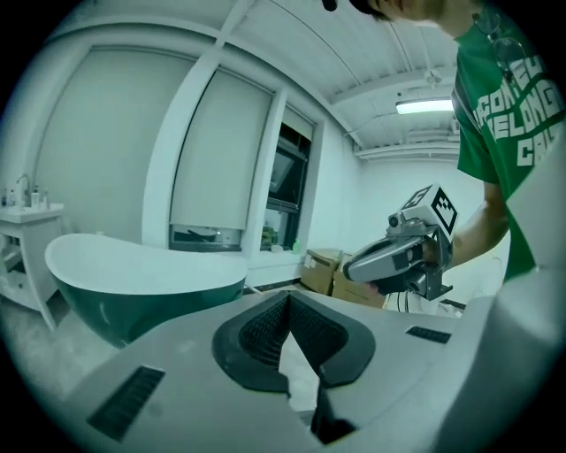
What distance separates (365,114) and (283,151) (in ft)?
5.092

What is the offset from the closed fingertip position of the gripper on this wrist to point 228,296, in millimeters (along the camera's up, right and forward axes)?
(-360, -344, 584)

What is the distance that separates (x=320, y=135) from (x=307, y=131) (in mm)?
217

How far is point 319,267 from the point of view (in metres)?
1.557

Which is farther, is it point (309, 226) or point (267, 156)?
point (309, 226)

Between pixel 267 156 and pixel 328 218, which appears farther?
pixel 328 218

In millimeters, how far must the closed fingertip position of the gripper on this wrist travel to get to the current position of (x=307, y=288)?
1796

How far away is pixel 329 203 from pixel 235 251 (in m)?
1.526

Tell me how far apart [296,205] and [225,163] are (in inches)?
44.88

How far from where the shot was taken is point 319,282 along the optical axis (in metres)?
1.543

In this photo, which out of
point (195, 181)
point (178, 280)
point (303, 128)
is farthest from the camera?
point (303, 128)

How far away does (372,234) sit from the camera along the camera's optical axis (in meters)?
2.371

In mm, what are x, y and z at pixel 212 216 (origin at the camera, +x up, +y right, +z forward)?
(99, -730, 1232)

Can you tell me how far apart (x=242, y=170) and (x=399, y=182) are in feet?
8.965

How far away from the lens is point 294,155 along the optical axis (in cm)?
180.0

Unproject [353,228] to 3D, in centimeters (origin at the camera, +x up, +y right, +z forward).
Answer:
(-5.3, 143.5, 267.7)

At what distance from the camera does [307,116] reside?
171.7cm

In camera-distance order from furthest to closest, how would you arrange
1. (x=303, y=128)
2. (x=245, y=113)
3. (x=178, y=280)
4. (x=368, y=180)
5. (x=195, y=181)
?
(x=368, y=180)
(x=303, y=128)
(x=245, y=113)
(x=195, y=181)
(x=178, y=280)

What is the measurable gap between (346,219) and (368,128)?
1785mm

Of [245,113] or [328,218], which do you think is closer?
[245,113]

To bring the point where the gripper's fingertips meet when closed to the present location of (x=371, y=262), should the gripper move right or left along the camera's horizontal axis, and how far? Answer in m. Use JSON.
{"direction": "right", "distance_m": 0.094}

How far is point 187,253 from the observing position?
3.087 feet

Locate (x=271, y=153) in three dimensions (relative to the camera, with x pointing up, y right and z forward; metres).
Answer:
(0.778, -0.150, 1.319)

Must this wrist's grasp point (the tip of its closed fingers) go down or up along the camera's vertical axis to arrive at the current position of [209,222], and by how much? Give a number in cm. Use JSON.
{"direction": "up", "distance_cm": 9.0}

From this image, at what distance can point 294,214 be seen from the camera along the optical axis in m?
2.040

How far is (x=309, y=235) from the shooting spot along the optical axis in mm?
1834

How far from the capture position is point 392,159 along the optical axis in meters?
2.102
